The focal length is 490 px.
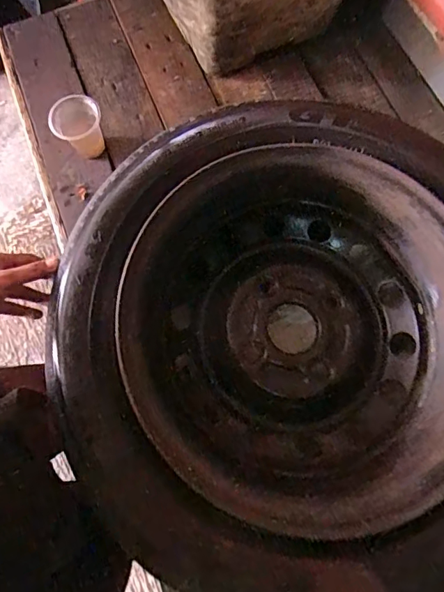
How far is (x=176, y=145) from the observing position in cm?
55.0

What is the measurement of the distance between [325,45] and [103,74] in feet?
1.220

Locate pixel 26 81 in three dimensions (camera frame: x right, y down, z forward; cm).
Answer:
(-32.4, -35.5, 74.9)

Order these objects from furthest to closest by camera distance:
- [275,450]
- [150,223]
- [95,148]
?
[95,148]
[275,450]
[150,223]

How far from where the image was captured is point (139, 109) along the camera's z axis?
749 mm

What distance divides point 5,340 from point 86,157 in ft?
2.506

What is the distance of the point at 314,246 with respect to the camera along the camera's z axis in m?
0.652

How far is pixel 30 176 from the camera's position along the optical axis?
1.520m

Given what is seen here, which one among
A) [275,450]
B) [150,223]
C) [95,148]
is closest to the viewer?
[150,223]

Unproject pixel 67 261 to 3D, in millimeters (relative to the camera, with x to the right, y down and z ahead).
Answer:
(-170, -39, 531)

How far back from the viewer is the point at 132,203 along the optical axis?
0.532 metres

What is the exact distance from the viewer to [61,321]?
0.512 m

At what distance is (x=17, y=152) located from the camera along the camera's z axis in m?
1.546

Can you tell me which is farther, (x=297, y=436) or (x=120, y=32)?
(x=120, y=32)

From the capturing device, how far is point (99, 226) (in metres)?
0.523

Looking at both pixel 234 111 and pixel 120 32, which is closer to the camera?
pixel 234 111

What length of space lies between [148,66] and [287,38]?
234 mm

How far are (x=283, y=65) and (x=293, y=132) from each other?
0.277m

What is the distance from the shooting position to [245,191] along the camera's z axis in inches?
22.63

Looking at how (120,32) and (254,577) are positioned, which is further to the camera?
(120,32)

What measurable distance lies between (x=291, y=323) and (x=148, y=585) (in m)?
0.867

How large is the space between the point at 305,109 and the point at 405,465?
38.9 cm

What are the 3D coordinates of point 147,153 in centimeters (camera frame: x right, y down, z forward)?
(-8.8, -16.9, 55.3)
